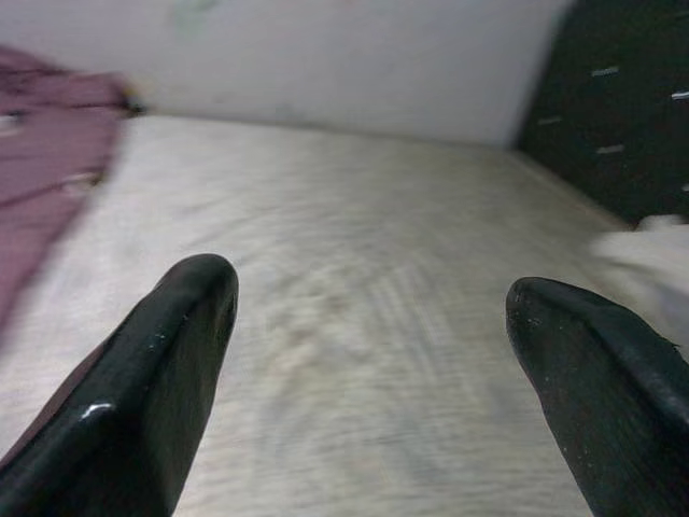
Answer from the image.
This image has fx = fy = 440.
**The surface at <594, 397> is how far from the camera?**
7 centimeters

**Checking: how far is the surface at <385, 413> from my camera right now?**
54 centimeters

**Please compute the straight-line distance between the surface at <487, 461> and the surface at <385, 413>.**
13 centimeters

**In terms of distance from the camera, does the surface at <635, 385> exceed the surface at <38, 332>?**
nope

